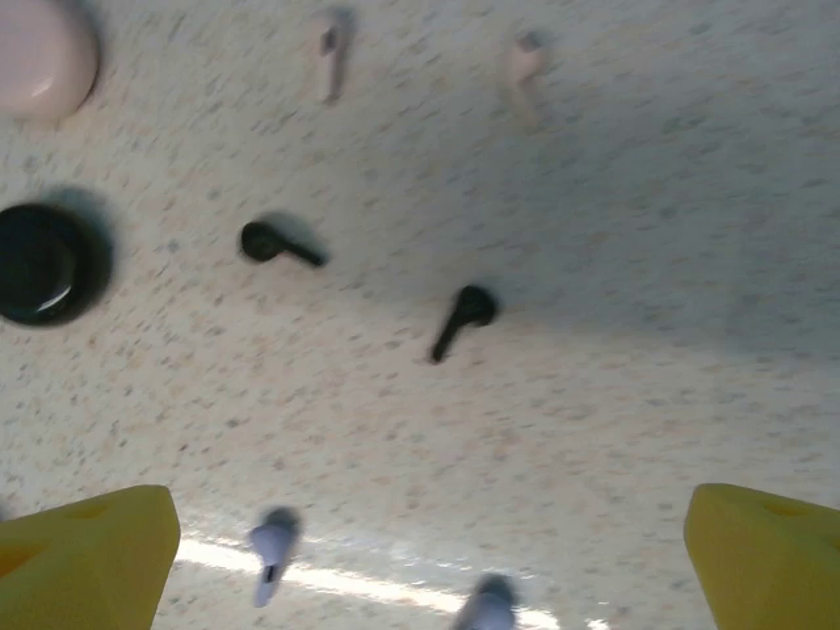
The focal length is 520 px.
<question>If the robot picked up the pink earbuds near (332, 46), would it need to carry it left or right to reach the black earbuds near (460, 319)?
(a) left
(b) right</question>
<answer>(b) right</answer>
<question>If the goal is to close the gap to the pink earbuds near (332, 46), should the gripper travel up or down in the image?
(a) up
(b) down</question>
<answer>(a) up</answer>
